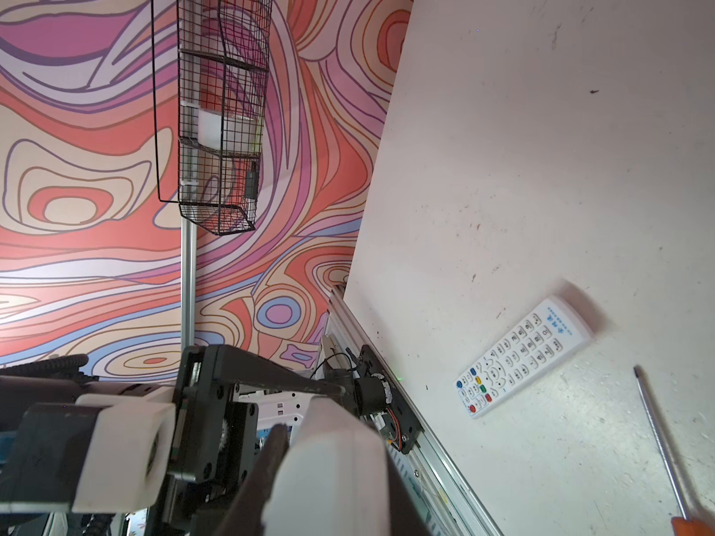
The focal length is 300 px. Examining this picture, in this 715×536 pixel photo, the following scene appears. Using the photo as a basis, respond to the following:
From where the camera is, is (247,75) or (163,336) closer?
(247,75)

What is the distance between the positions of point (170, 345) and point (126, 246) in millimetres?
253

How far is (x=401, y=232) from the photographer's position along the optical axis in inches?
22.30

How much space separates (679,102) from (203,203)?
0.618m

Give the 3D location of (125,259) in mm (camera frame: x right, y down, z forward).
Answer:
(-478, -16, 565)

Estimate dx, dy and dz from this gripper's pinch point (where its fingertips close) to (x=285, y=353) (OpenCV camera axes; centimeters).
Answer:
(-20.3, 18.4, 76.3)

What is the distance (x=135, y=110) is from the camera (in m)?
0.479

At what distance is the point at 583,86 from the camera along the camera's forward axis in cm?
32.2

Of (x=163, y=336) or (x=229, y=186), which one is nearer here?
(x=229, y=186)

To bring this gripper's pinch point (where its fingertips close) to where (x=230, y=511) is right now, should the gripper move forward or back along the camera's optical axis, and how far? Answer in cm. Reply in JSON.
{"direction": "back", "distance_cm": 2.9}

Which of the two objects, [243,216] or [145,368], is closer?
[243,216]

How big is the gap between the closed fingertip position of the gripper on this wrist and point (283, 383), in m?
0.091

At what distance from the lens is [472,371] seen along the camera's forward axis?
0.404m

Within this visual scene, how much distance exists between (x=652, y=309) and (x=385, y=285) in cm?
38.2

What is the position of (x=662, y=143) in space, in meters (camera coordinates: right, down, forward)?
(0.243, -0.094, 0.274)

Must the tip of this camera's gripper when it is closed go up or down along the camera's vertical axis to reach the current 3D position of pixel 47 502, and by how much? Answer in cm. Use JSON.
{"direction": "down", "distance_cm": 1.9}

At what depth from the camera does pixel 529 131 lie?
14.47 inches

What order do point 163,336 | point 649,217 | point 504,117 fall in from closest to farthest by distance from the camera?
point 649,217 → point 504,117 → point 163,336

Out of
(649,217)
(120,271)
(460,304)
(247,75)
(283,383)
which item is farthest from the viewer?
(120,271)

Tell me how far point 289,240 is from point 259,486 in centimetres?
67.4

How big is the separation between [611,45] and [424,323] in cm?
36.4

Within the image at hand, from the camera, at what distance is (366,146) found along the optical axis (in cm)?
69.6

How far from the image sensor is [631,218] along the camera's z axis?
11.39 inches

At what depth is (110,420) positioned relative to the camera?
96 mm

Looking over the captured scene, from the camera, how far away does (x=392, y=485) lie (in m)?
0.066

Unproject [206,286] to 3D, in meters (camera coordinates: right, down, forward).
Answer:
(-0.359, 0.042, 0.671)

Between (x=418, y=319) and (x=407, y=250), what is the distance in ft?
0.376
